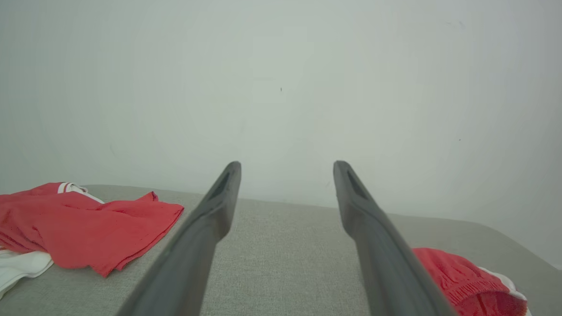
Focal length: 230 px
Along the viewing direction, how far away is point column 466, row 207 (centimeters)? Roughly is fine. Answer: Depth: 75 cm.
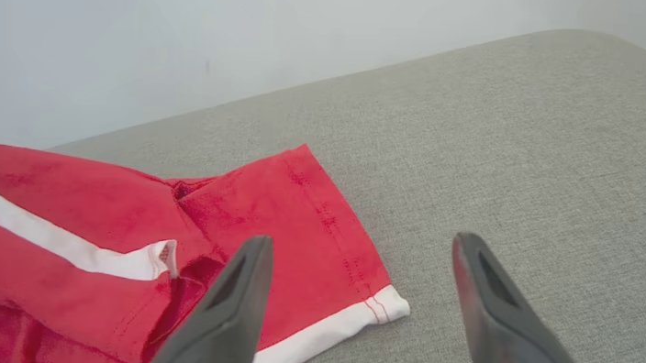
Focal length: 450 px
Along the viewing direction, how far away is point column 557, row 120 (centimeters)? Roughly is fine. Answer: Depth: 32 cm.
